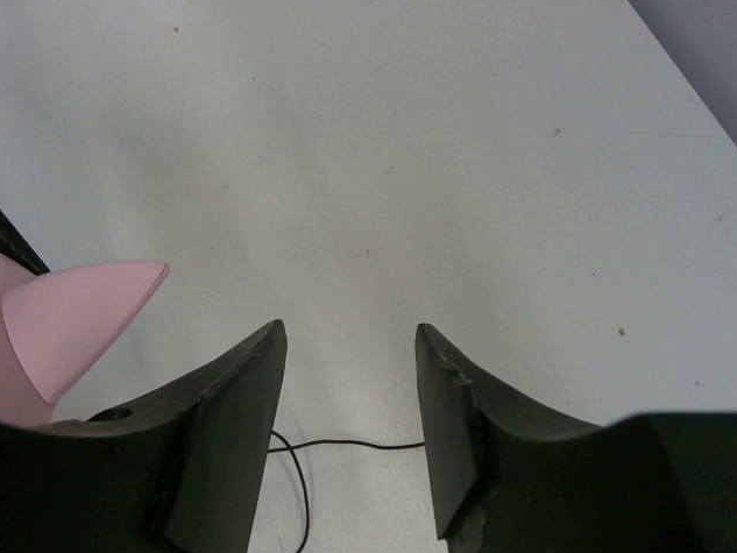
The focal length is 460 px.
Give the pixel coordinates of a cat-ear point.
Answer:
(78, 314)

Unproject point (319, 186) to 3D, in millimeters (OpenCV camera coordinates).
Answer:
(-45, -83, 425)

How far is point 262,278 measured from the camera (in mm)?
393

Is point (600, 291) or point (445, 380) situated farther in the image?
point (600, 291)

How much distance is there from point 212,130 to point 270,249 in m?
0.139

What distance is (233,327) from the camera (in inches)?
14.89

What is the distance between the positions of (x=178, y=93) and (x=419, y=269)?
0.975 feet

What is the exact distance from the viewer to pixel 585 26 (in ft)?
1.653

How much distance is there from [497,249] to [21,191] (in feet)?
1.429

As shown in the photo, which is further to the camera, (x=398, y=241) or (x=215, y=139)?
(x=215, y=139)

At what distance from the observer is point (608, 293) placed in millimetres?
401

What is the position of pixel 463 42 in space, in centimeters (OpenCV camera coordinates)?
(10.3, -25.1, 49.0)

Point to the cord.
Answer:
(339,441)

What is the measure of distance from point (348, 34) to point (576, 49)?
247 millimetres

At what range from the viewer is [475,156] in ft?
1.452

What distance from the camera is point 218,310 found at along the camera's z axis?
0.383 meters

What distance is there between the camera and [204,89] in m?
0.457

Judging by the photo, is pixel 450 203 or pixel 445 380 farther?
pixel 450 203

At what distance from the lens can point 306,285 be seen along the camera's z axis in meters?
0.393
